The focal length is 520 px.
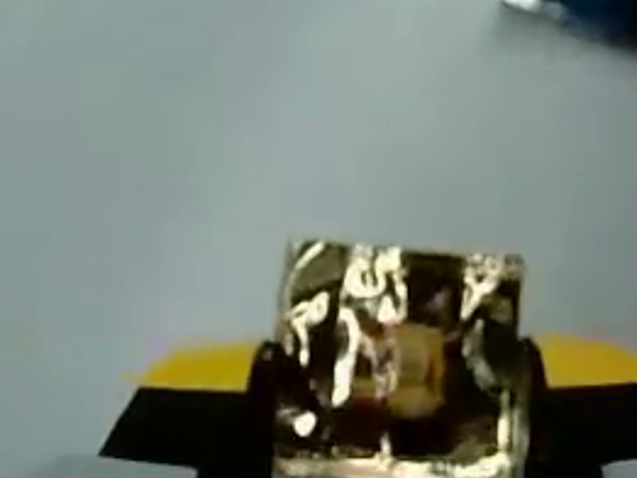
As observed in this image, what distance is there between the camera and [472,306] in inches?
5.22

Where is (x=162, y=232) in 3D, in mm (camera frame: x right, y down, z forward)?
(-46, 0, 150)

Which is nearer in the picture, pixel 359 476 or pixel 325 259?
pixel 359 476

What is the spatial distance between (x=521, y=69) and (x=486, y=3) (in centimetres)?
3.1

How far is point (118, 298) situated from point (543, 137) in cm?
13.5

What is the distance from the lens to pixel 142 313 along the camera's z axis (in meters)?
0.143

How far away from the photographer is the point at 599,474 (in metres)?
0.062

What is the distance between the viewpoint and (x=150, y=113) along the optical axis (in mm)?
164

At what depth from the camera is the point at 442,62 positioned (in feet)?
0.513

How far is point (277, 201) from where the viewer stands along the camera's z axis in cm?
14.9

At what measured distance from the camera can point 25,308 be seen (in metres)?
0.147

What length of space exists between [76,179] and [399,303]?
4.33 inches

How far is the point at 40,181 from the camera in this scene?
16.2 cm

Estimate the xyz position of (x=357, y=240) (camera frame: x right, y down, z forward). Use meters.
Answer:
(0.011, 0.000, 0.142)

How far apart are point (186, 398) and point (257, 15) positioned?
0.137 meters

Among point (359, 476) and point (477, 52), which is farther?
point (477, 52)

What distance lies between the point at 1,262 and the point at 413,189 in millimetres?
138

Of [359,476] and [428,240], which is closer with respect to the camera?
[359,476]

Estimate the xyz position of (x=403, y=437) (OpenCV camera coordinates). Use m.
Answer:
(0.019, 0.050, 0.121)

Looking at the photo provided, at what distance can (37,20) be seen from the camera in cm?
18.9

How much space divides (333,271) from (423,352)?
0.106ft
